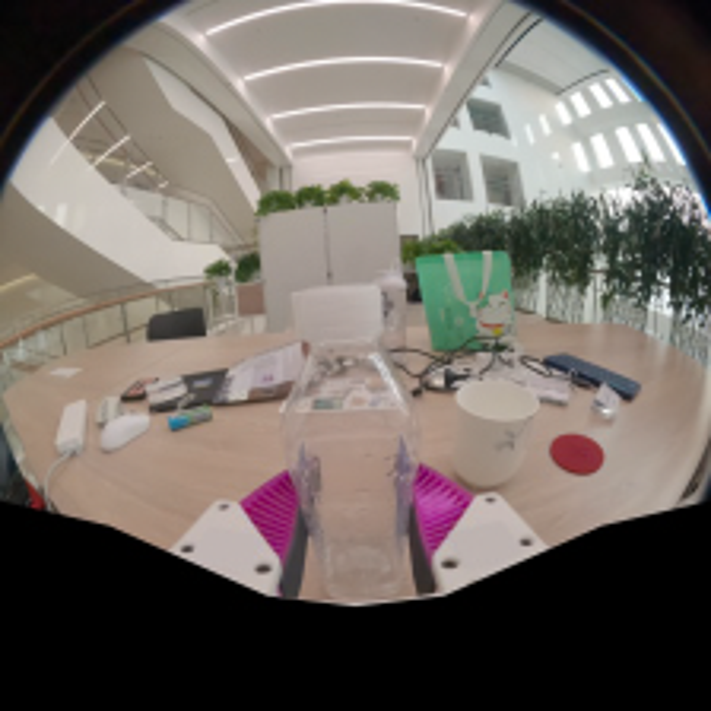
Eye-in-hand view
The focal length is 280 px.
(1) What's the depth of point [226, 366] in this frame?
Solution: approx. 706 millimetres
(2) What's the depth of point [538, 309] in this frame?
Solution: approx. 2996 millimetres
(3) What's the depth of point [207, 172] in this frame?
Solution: approx. 4118 millimetres
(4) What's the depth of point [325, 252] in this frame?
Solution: approx. 2880 millimetres
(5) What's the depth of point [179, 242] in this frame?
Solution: approx. 3718 millimetres
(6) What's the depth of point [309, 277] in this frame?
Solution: approx. 2950 millimetres
